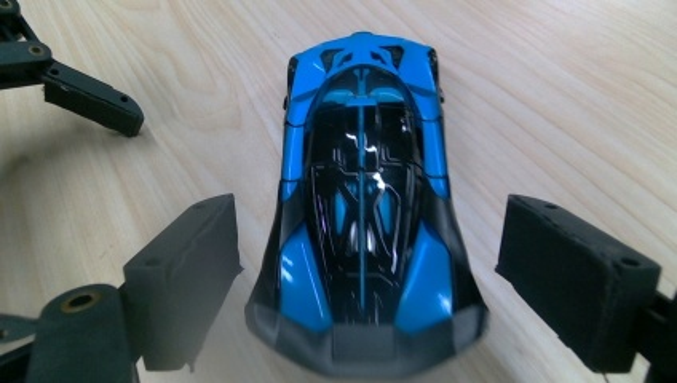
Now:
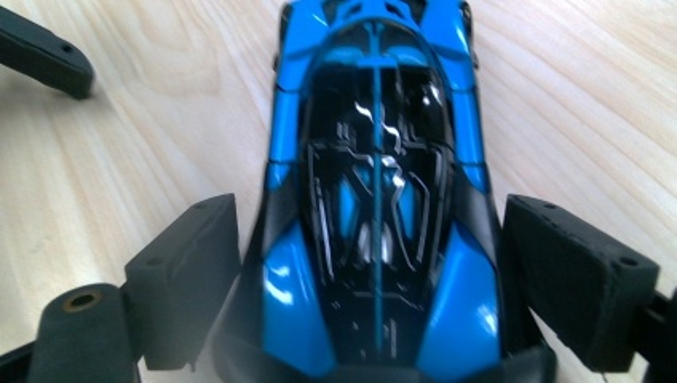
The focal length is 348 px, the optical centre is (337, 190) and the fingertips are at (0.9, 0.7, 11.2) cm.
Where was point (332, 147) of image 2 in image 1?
[329, 168]
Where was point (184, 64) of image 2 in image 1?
[212, 105]
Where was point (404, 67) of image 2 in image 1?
[382, 104]
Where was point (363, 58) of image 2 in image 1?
[352, 98]
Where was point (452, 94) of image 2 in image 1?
[422, 123]
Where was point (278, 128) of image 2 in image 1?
[288, 154]
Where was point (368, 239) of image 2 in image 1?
[356, 235]
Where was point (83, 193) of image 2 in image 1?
[137, 211]
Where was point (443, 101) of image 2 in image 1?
[413, 129]
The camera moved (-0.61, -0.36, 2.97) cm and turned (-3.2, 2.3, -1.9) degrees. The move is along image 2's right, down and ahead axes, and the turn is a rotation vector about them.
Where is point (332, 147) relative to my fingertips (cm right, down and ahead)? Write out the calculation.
Same point in image 1: (329, 168)
Lens distortion: small
Without the rotation = (329, 168) rotated by (3.2, -2.3, 1.9) degrees = (316, 148)
Shift in x = 316 - 332 = -16 px
Pixels from centre = 316 - 337 = -21 px
Depth = (focal length * move right - pixels from centre * move ahead) / shift = (348 * (-0.61) - (-21) * 2.97) / (-16) = (-212.28 - (-62.37)) / (-16) = -149.91 / (-16) = 9.4 cm
Right of the camera = (x - centre x) * depth / focal length = (332 - 337) * 9.4 / 348 = -0.1 cm
Down from the camera = (y - centre y) * depth / focal length = (147 - 190) * 9.4 / 348 = -1.2 cm
From the fingertips = (right, down, depth) - fingertips = (-0.1, -1.2, 9.4) - (0.9, 0.7, 11.2) = (-1.0, -1.9, -1.8) cm
Is that point where the fingertips would close? no
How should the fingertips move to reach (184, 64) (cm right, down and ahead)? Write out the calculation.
Same point in image 1: (212, 105)
Lens distortion: small
Without the rotation = (212, 105) rotated by (3.2, -2.3, 1.9) degrees = (197, 78)
Shift in y = 78 - 64 = 14 px
Pixels from centre = 78 - 190 = -112 px
Depth = (focal length * move down - pixels from centre * move ahead) / shift = (348 * (-0.36) - (-112) * 2.97) / 14 = (-125.28 - (-332.64)) / 14 = 207.36 / 14 = 14.8 cm
Right of the camera = (x - centre x) * depth / focal length = (184 - 337) * 14.8 / 348 = -6.5 cm
Down from the camera = (y - centre y) * depth / focal length = (64 - 190) * 14.8 / 348 = -5.4 cm
From the fingertips = (right, down, depth) - fingertips = (-6.5, -5.4, 14.8) - (0.9, 0.7, 11.2) = (-7.4, -6.1, 3.6) cm
Is that point where the fingertips would close? no
